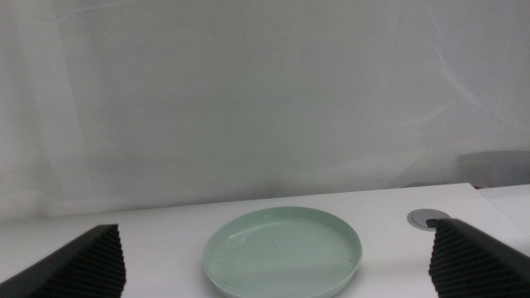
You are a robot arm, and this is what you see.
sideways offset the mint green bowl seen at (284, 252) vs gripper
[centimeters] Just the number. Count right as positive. 1.8
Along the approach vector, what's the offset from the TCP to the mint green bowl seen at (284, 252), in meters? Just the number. 0.287
